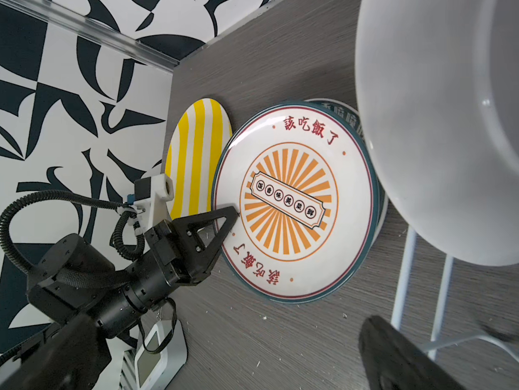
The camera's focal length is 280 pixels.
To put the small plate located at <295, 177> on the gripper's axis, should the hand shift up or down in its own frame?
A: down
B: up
A
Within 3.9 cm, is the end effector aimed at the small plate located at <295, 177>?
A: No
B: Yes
A
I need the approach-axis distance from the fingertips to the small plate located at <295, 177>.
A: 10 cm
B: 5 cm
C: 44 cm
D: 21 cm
D
